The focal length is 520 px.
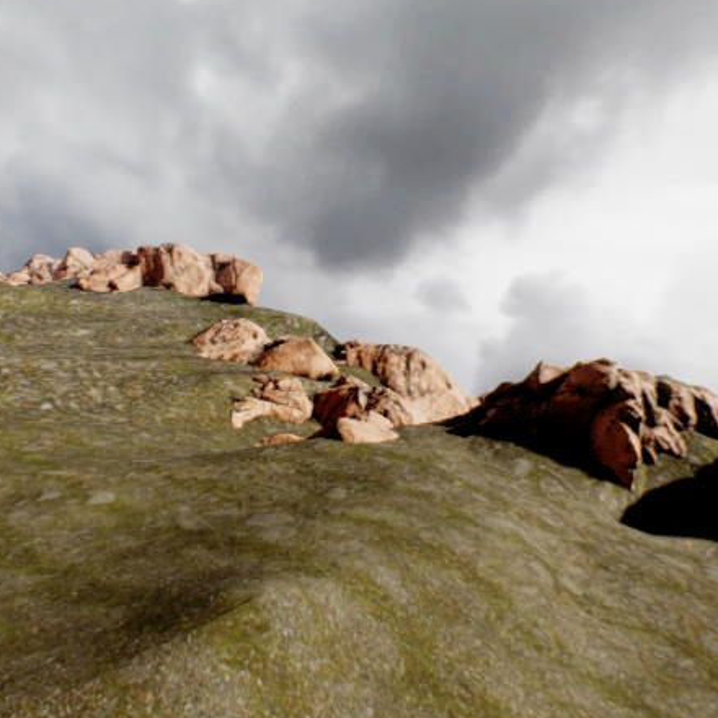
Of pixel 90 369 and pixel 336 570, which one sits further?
pixel 90 369

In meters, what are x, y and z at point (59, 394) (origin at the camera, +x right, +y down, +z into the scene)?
(-21.27, 2.52, 35.13)

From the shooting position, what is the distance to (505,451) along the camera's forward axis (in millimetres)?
24518

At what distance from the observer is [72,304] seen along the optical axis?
73217 millimetres

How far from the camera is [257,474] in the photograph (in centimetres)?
1902

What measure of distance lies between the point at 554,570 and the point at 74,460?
676 inches

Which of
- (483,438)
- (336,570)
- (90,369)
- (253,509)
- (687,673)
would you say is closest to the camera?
(336,570)

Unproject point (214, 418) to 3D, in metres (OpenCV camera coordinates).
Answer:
(-10.96, 4.44, 38.60)

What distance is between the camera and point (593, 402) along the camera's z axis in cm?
2532

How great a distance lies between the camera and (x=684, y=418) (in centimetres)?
2560

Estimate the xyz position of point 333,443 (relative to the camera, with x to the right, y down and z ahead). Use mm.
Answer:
(-1190, 3529, 22531)

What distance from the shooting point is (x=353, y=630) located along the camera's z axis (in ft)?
29.0

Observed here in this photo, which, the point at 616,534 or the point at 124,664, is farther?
the point at 616,534

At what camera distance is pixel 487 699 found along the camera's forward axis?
8.63 meters

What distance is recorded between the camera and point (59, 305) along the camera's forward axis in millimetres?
70792

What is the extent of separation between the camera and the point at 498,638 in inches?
406

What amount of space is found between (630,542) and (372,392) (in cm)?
3192

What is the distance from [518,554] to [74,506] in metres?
12.4

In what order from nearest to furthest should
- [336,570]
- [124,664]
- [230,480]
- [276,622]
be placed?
[124,664]
[276,622]
[336,570]
[230,480]

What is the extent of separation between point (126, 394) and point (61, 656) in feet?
114

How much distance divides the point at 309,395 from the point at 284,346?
9.13 m

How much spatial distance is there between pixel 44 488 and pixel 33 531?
3590mm

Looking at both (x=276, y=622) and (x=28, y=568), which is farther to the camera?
(x=28, y=568)
